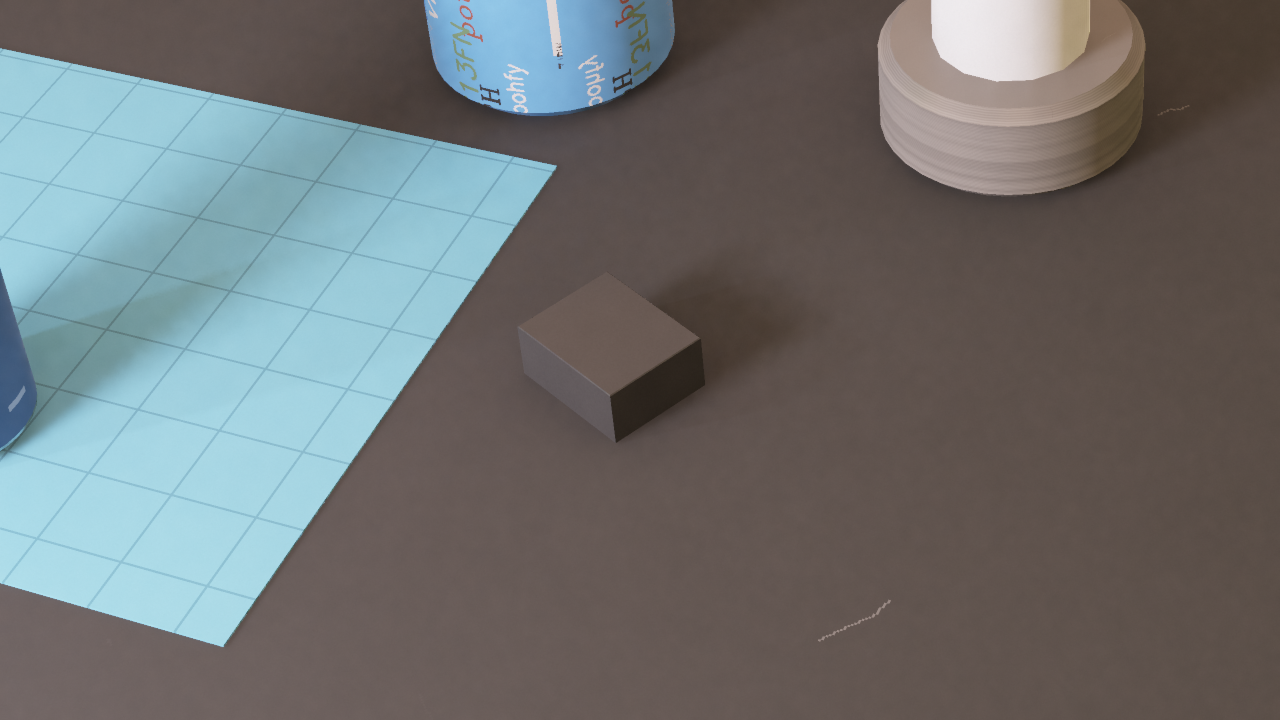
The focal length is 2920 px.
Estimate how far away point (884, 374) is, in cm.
86.3
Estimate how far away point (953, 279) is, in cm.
89.2
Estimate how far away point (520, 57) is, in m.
0.946
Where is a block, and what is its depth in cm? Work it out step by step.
Pixel: (611, 356)
Endpoints: (549, 307), (675, 403)
Apparent span = sqrt((675 - 549)^2 + (403 - 307)^2) = 158 px
Physical span: about 4.8 cm
Distance from the camera = focal length * physical span / apparent span = 2920 * 4.8 / 158 = 88.7 cm
